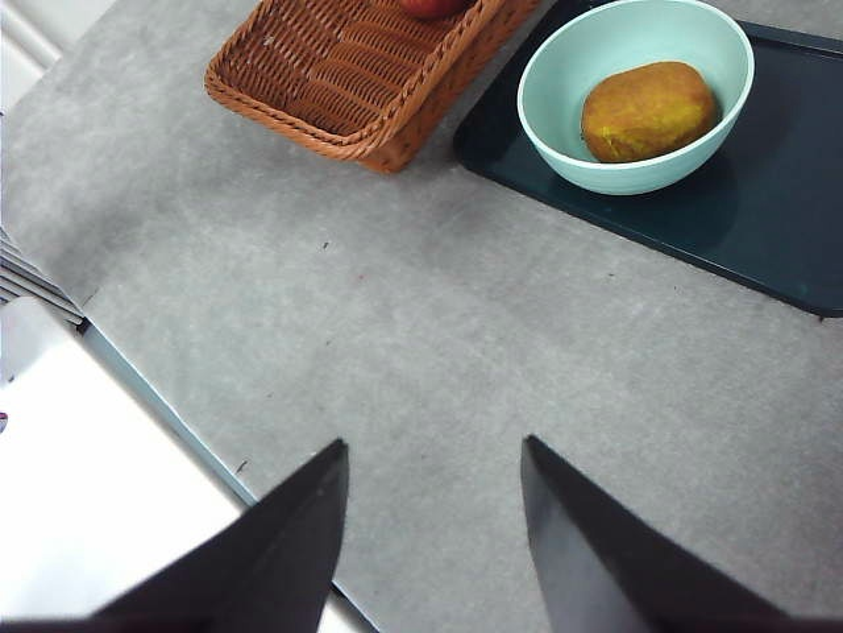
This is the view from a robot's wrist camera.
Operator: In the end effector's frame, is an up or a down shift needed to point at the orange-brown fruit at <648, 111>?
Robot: up
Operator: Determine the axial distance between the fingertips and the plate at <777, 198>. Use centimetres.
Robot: 21.8
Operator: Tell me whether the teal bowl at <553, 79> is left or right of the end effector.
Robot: right
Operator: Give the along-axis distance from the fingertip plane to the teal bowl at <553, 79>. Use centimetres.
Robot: 28.1
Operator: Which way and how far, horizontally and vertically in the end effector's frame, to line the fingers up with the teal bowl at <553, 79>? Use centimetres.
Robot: right: 7.3 and up: 7.4
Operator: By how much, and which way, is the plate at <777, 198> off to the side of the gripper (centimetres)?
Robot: right: 18.6
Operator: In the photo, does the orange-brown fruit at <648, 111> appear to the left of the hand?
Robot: no
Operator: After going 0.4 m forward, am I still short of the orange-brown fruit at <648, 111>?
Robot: no
